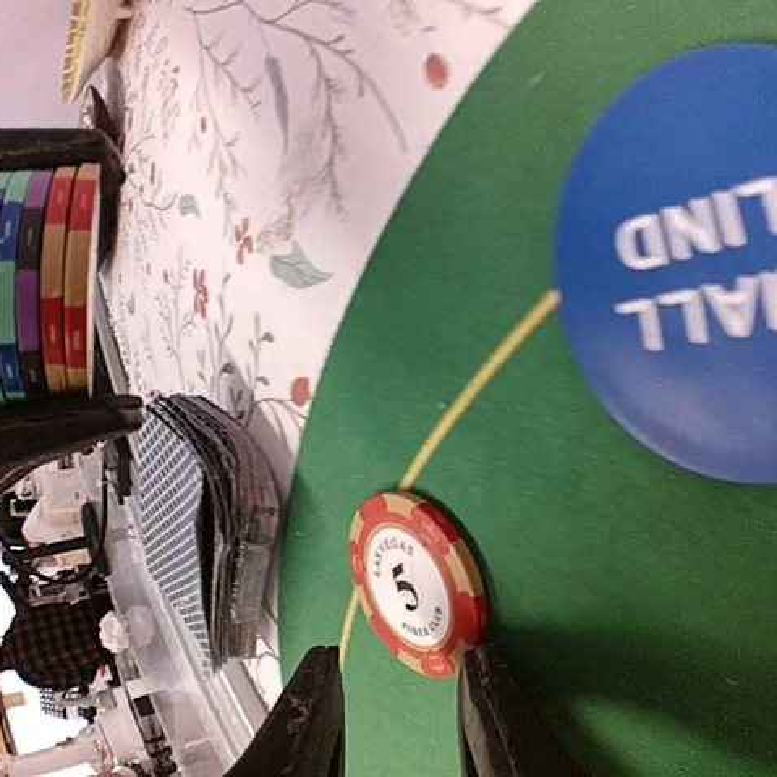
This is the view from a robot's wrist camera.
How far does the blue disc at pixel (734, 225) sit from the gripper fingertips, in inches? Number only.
3.5

